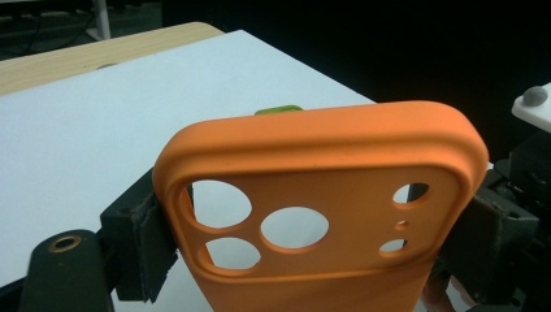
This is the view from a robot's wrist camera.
distance from the case at (325, 169) to the point at (192, 111)? Roughly is fine. Reply in plain English. Answer: Approximately 30 cm.
Work out how far the point at (459, 247) is from the camera's viewpoint. Roughly is fine. Reply in plain English. Answer: 8 cm from the camera.
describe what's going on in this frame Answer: A gripper with dark jaws is holding an orange phone case with camera cutouts over a white surface. Something green is partly hidden behind the case's top edge. A light wood surface shows at the upper left, and the background at the upper right is dark.
Which one's further back, the case at (325, 169) or the point at (218, 107)? Reply in plain English. Answer: The point at (218, 107), by depth.
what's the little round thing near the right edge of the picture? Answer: a grey ball-like knob on a white part
Give the depth of the point at (192, 111) relative to the camera. Roughly is fine. Reply in plain English. Answer: The camera is 33 cm from the point at (192, 111).
